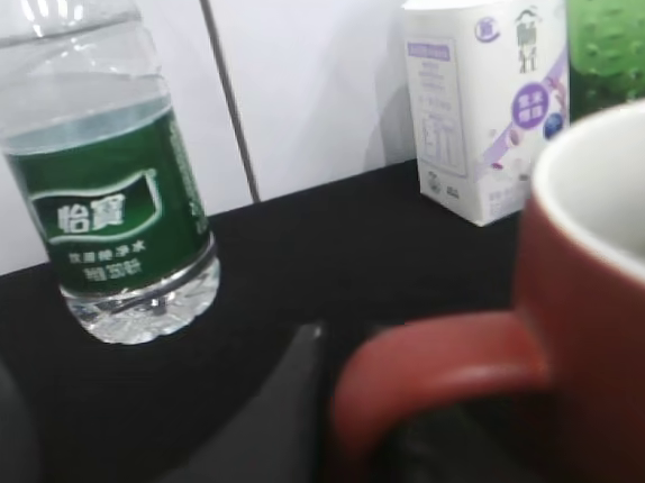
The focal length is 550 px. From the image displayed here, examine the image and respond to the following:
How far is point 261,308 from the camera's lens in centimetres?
21.5

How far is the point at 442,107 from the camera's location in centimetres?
24.2

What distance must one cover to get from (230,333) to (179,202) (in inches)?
2.01

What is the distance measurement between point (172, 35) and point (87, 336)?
0.475ft

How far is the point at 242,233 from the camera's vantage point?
0.277 metres

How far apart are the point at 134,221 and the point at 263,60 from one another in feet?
0.429

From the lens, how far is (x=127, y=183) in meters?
0.186

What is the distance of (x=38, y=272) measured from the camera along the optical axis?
27.9cm

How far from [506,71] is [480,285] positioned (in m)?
0.089

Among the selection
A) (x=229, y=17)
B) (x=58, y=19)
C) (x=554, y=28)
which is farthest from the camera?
(x=229, y=17)

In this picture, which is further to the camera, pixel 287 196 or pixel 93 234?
pixel 287 196

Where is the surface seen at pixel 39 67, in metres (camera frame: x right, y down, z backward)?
(-0.088, -0.054, -0.174)

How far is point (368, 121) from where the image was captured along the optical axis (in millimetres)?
311

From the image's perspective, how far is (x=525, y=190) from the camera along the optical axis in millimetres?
244

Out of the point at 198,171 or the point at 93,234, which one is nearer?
the point at 93,234

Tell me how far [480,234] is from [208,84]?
0.501 feet

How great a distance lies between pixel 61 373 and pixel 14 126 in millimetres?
87

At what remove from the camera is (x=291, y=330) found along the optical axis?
19.6 cm

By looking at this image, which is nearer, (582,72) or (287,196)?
(582,72)

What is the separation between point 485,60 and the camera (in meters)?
0.218

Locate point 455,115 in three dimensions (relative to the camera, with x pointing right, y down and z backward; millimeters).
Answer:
(57, -54, -235)

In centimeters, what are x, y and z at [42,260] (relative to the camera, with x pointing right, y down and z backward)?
(-14.2, 0.9, -28.6)

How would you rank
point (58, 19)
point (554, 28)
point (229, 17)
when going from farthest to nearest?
1. point (229, 17)
2. point (554, 28)
3. point (58, 19)
